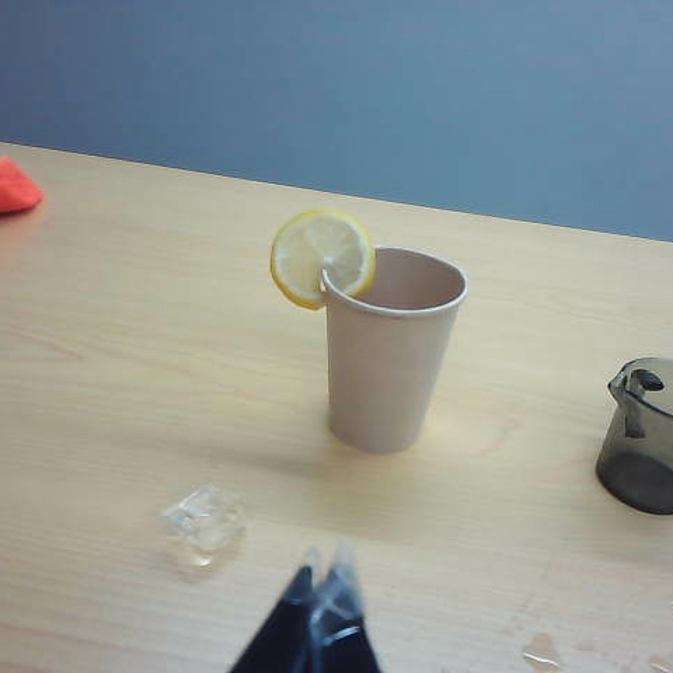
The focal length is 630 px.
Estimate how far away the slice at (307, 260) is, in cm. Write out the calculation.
True span ≈ 5.3 cm
Edges: (270, 274), (371, 238)
Span in pixels = √((371 - 270)² + (274 - 238)²) = 107 px
Distance = focal length × true span / span in pixels = 630 × 5.3 / 107 = 31.2 cm
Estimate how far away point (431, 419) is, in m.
0.371
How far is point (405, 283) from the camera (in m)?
0.348
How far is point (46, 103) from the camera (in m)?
0.703
